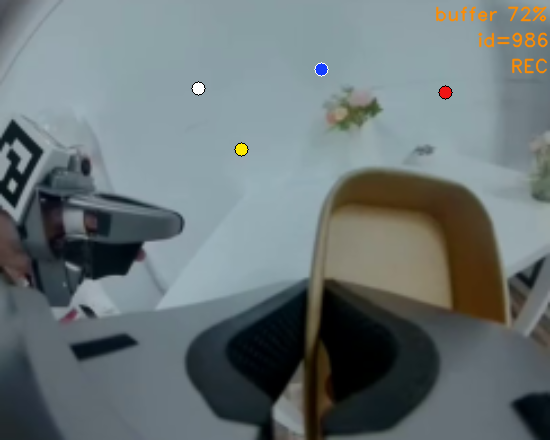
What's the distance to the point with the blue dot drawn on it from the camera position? 568 mm.
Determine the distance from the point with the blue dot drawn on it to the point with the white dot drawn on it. 463 mm.
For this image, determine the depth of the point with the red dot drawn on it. 501 mm.
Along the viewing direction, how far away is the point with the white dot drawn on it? 671 mm.
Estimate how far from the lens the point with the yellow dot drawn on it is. 746 mm.
